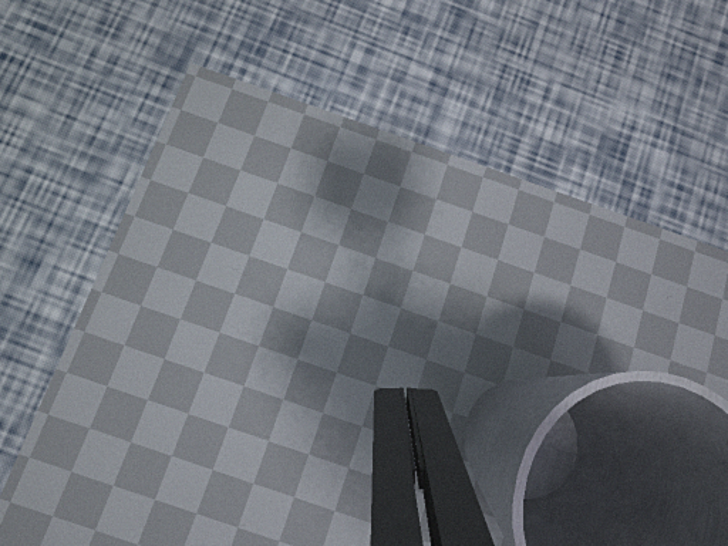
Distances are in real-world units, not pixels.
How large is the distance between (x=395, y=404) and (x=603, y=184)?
0.665 ft

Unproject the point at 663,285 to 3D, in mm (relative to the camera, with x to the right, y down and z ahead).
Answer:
(160, 6, 228)

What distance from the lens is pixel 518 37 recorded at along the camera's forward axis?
243 mm

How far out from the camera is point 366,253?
221mm

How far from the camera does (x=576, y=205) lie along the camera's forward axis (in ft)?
0.76

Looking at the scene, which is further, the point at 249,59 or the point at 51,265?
the point at 249,59

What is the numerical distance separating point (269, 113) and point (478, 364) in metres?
0.17

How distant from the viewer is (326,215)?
0.22 meters

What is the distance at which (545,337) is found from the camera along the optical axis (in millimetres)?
220

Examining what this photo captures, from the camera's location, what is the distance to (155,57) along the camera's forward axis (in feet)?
0.75

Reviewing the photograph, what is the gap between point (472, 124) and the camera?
9.23 inches

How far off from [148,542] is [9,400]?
0.09 metres

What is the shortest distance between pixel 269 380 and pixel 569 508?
150mm

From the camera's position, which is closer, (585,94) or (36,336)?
(36,336)

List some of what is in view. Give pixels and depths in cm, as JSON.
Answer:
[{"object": "cup", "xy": [603, 459], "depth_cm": 19.3}]

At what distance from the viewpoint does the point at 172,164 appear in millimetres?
221

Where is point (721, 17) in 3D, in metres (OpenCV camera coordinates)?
(0.213, -0.152, 0.253)

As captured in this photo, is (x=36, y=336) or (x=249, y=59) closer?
(x=36, y=336)
